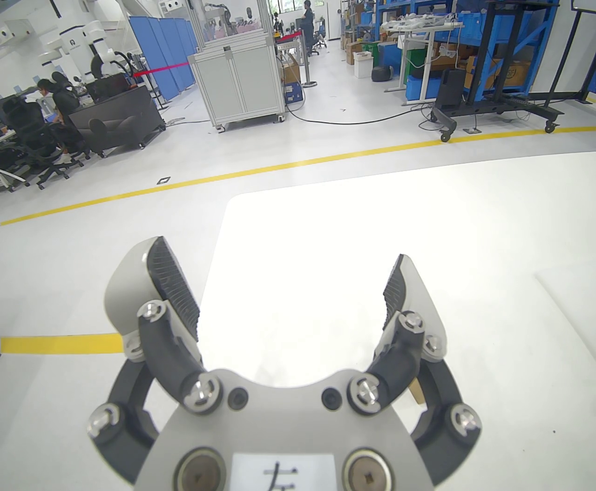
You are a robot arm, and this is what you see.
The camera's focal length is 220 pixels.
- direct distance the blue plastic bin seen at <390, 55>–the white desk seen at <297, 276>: 454.4 centimeters
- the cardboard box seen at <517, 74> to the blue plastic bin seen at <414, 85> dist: 100.7 centimeters
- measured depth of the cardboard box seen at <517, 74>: 186.6 centimeters
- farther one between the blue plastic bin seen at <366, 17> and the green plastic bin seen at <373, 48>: The blue plastic bin
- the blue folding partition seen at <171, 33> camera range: 446.8 centimeters
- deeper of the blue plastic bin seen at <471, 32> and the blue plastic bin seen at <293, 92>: The blue plastic bin seen at <293, 92>
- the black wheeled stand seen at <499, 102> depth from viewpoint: 182.9 centimeters
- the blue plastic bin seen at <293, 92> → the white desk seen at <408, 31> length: 168.2 centimeters
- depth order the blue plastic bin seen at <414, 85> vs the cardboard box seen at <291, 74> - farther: The cardboard box
